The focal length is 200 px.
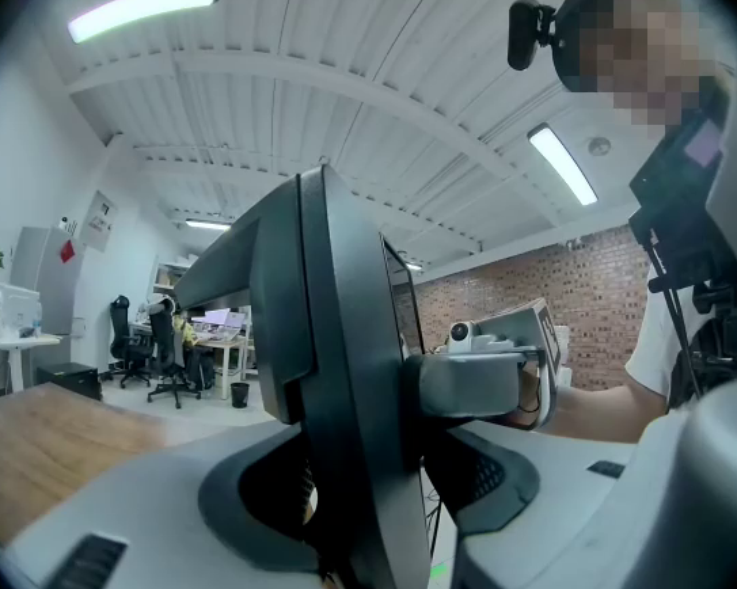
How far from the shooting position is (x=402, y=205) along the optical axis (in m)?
2.556

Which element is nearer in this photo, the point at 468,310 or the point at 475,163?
the point at 475,163

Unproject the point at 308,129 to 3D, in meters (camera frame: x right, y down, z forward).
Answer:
(-0.537, -1.471, 1.504)

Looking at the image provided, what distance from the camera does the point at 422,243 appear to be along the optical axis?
3550 millimetres

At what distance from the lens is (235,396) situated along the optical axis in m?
1.868

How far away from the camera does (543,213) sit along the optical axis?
1802mm

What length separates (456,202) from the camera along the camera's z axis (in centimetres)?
232.3

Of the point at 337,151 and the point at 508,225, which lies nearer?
the point at 337,151

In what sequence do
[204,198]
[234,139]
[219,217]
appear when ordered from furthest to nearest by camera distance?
[219,217]
[204,198]
[234,139]

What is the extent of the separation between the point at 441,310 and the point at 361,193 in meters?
2.568

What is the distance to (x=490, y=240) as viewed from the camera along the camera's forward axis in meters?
3.035

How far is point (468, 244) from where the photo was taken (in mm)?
3118

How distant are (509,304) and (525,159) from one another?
1.845m

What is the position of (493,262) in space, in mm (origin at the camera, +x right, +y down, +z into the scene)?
(1943, -510, 2858)

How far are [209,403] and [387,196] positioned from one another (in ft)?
10.500

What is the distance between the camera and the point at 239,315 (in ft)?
8.194

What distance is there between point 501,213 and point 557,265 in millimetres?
964

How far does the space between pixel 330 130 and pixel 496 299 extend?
115.94 inches

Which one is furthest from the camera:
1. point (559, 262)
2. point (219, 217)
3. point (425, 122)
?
point (219, 217)

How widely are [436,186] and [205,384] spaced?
3634 mm

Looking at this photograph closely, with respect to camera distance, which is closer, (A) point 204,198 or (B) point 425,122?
(B) point 425,122

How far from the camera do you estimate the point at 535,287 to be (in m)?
2.161

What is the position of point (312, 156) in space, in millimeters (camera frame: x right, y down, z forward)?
(-573, -1413, 1838)
